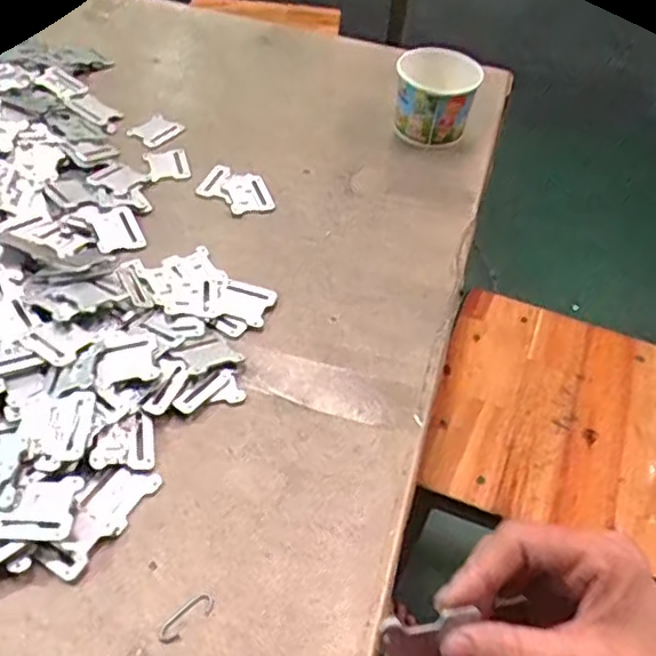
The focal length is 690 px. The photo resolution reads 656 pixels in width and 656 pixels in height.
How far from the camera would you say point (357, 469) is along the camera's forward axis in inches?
19.67

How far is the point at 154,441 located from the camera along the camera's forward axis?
496mm

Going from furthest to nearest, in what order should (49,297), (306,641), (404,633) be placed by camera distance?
(49,297)
(306,641)
(404,633)

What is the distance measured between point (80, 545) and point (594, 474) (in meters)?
0.507

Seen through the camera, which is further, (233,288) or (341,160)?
(341,160)

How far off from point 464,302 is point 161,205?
374 mm

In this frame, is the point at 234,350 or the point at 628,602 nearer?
the point at 628,602

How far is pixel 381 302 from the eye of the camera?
1.985 ft

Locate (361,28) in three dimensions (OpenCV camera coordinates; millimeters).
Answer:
(64, -567, 1298)

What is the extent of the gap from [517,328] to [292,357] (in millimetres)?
363

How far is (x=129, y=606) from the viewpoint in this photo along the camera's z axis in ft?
1.392

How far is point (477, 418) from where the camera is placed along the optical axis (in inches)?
28.68

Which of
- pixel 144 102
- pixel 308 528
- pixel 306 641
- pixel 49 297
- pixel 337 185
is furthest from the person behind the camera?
pixel 144 102

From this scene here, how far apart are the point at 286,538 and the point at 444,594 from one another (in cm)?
20.1

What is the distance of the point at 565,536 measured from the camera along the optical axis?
0.913 ft

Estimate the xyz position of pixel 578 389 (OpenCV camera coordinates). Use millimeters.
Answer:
(277, 68, 759)

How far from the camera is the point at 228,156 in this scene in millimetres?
741

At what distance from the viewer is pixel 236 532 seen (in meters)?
0.460

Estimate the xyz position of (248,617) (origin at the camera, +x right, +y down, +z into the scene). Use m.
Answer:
(-0.049, 0.179, 0.425)

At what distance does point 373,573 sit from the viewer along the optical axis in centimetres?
45.0

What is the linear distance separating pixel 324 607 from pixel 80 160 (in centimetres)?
49.1

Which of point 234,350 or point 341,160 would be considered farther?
point 341,160

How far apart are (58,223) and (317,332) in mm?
261
